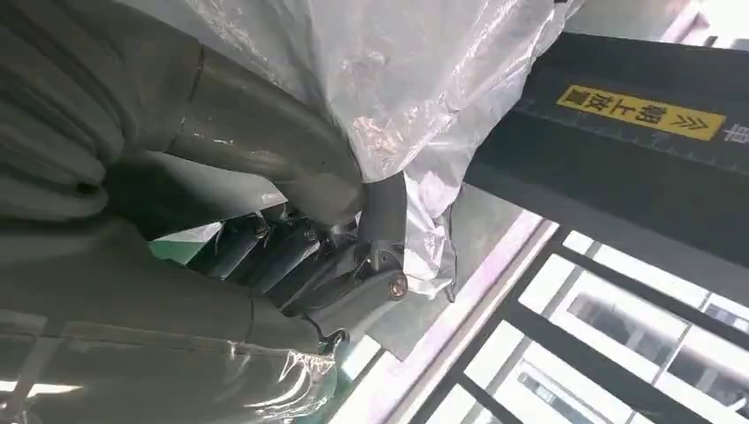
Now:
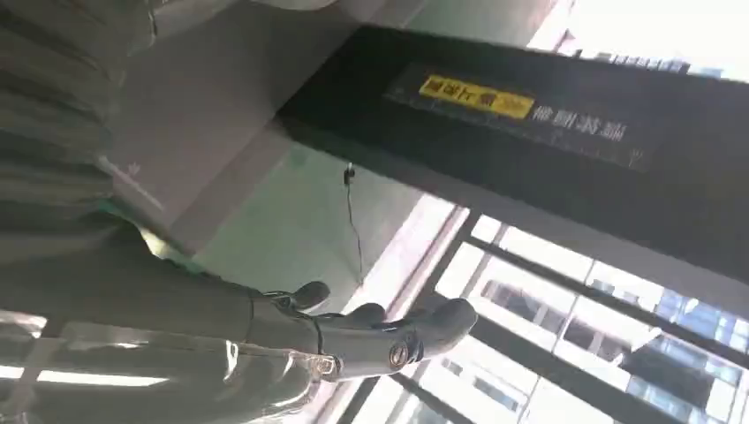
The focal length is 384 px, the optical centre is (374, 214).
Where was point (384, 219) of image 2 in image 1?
[482, 233]
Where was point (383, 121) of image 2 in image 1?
[514, 138]
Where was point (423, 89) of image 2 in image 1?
[562, 101]
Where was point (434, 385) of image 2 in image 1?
[508, 400]
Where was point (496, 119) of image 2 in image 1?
[667, 141]
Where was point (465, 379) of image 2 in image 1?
[541, 396]
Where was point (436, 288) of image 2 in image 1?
[520, 298]
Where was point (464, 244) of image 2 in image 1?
[553, 255]
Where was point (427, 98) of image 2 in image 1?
[567, 112]
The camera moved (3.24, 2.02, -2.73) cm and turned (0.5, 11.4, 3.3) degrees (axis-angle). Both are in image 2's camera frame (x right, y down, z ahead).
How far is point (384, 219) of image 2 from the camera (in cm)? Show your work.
Match in image 1: (482, 233)
Lens distortion: small
With the camera's turn undone = (482, 233) rotated by (-0.5, -11.4, -3.3) degrees = (404, 232)
Shift in x = 404 - 384 = 20 px
Pixels from centre = 404 - 374 = 30 px
Depth = (focal length * move right - pixels from centre * move ahead) / shift = (384 * 3.24 - 30 * (-2.73)) / 20 = (1244.16 - (-81.9)) / 20 = 1326.06 / 20 = 66.3 cm
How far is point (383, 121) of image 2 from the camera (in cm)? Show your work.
Match in image 1: (514, 138)
Lens distortion: small
With the camera's turn undone = (514, 138) rotated by (-0.5, -11.4, -3.3) degrees = (428, 140)
Shift in x = 428 - 383 = 45 px
Pixels from centre = 428 - 374 = 54 px
Depth = (focal length * move right - pixels from centre * move ahead) / shift = (384 * 3.24 - 54 * (-2.73)) / 45 = (1244.16 - (-147.42)) / 45 = 1391.58 / 45 = 30.9 cm
